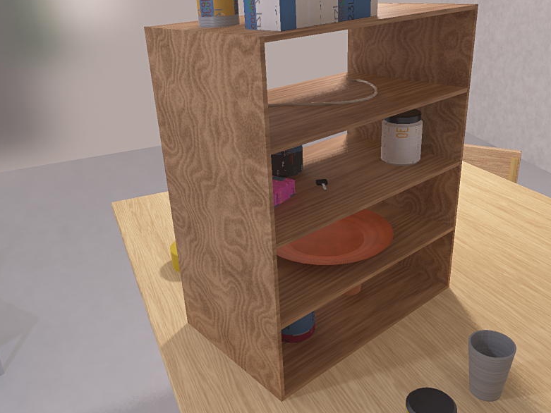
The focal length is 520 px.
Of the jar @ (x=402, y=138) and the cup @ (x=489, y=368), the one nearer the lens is the cup.
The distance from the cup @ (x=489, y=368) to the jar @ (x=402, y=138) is forty-three centimetres.
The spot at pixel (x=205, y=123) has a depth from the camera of seventy-eight centimetres.
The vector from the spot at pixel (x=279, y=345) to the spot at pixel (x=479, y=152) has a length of one hundred seventy-seven centimetres.
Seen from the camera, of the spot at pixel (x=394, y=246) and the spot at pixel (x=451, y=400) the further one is the spot at pixel (x=394, y=246).
